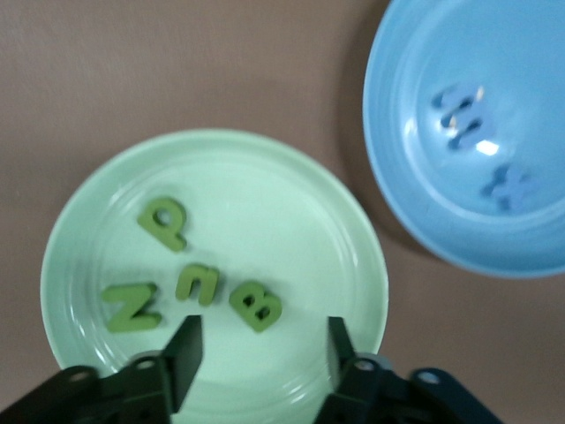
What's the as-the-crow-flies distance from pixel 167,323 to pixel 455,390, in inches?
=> 6.9 inches
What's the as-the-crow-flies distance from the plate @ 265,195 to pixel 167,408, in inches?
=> 5.3 inches
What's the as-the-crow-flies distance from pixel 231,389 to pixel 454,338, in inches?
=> 6.2 inches
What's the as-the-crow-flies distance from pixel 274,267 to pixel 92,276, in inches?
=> 4.4 inches
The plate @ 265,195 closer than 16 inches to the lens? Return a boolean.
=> True
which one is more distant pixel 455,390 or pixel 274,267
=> I think pixel 274,267.
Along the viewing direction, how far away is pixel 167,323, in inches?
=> Close to 8.7 inches.
